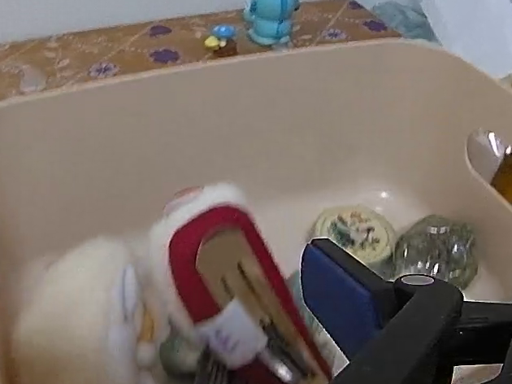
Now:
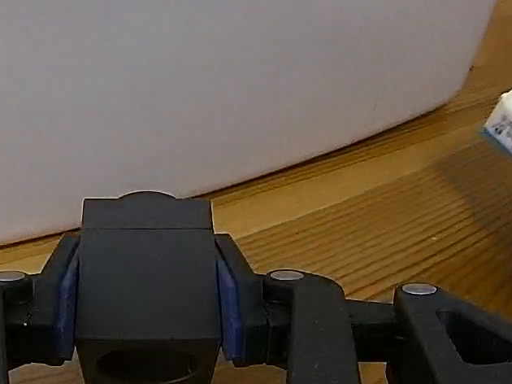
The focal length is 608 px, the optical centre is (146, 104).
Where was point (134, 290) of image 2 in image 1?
out of view
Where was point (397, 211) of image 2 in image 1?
out of view
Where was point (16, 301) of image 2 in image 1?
on the gripper
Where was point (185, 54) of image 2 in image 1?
out of view
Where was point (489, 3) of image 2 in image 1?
out of view
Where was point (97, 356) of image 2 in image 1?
out of view
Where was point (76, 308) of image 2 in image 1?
out of view
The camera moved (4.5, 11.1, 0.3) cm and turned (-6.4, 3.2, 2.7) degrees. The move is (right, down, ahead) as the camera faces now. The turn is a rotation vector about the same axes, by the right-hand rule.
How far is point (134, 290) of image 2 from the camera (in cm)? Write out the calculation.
Match in image 1: out of view, so can't triangulate
Estimated depth ~ 12.1 cm
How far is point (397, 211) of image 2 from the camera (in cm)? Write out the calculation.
Match in image 1: out of view, so can't triangulate
Estimated depth ~ 24.2 cm
